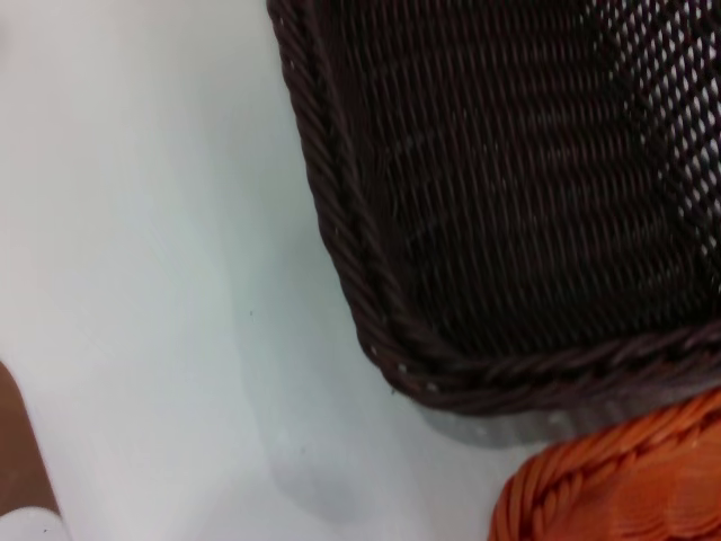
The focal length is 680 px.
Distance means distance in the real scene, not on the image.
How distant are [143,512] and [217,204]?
132 millimetres

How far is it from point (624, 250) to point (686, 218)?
3.7 cm

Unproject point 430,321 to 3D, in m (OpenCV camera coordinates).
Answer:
(0.027, 0.021, 0.289)

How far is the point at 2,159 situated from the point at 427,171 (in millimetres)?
190

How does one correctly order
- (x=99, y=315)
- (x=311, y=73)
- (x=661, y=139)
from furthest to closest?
1. (x=661, y=139)
2. (x=99, y=315)
3. (x=311, y=73)

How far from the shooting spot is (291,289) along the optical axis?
0.970ft

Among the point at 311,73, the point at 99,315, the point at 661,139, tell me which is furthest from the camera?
the point at 661,139

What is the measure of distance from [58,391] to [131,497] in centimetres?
5.1

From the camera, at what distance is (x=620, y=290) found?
0.304 m

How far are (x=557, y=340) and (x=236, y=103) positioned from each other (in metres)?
0.187

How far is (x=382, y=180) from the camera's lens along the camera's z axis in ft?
1.002

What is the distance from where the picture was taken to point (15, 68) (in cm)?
32.6

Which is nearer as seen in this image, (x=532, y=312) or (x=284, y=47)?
(x=284, y=47)

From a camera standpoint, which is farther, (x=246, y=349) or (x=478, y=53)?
(x=478, y=53)

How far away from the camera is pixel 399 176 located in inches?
12.33

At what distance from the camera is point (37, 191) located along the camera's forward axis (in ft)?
0.989

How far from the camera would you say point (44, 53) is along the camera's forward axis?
1.087 ft

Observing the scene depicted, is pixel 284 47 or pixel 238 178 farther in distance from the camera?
pixel 238 178

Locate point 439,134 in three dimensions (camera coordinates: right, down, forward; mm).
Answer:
(34, -65, 323)

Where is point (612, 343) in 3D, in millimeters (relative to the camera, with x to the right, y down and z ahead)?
(70, 20, 197)

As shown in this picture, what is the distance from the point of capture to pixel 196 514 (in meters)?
0.255

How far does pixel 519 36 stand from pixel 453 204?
0.351 ft

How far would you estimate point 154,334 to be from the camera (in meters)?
0.281
